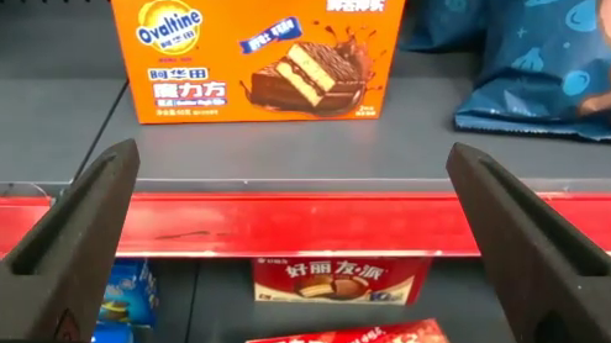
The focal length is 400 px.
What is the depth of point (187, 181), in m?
0.28
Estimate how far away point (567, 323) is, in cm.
7.5
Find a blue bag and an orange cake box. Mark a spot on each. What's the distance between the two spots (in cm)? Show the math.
Blue bag: at (572, 79), depth ≈ 29.1 cm
Orange cake box: at (259, 38), depth ≈ 29.7 cm
Gap in the image plane ≈ 22.9 cm
Depth gap = 29.7 - 29.1 = 0.6 cm
Total distance = √(gap in the image plane² + depth gap²) = √(22.9² + 0.6²) = 22.9 cm
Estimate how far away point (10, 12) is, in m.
0.50
